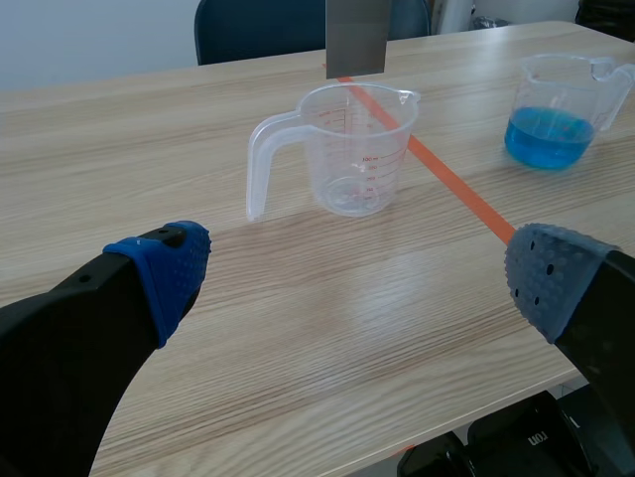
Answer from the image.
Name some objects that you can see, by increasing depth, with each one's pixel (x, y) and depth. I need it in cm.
- clear plastic measuring cup: [354, 137], 26.9 cm
- blue liquid measuring cup: [562, 102], 35.8 cm
- dark blue chair: [224, 30], 67.2 cm

